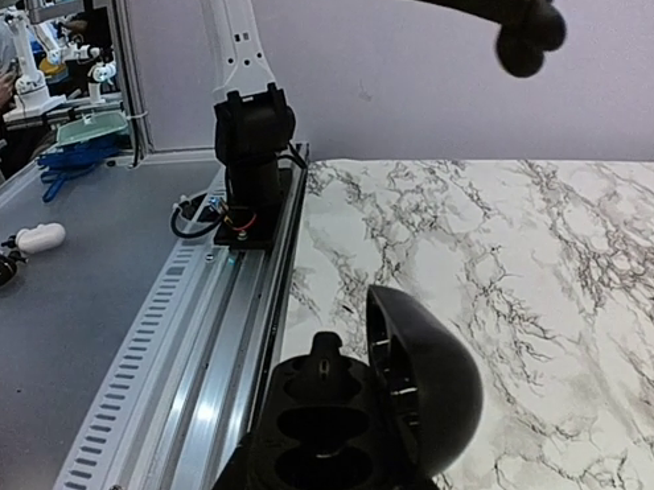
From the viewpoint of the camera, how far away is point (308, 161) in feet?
2.423

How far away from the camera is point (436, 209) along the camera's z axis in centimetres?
55.3

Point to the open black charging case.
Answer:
[338, 441]

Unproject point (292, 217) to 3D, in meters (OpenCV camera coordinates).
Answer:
(-0.042, -0.034, 0.562)

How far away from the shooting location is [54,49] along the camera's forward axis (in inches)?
39.75

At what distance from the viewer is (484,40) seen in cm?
64.0

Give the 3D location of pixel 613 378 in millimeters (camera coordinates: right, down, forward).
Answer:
(233, 111, 312)

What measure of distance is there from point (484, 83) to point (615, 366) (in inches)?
20.07

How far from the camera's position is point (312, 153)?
0.756 metres

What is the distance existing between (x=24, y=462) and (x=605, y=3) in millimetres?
951

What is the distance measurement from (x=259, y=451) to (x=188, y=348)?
32.4 centimetres

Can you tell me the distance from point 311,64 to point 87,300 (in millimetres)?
477

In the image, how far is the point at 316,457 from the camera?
0.241 ft

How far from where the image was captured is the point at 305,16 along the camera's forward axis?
24.93 inches

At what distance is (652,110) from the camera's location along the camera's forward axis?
0.679m

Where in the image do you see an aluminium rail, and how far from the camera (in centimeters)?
[192, 396], 32.7 centimeters

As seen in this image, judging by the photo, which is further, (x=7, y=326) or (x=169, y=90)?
(x=169, y=90)

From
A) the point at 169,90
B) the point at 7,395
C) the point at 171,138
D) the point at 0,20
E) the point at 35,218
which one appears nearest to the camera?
the point at 7,395

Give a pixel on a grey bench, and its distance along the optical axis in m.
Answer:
(27, 370), 0.342 m

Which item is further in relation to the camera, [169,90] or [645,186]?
[169,90]
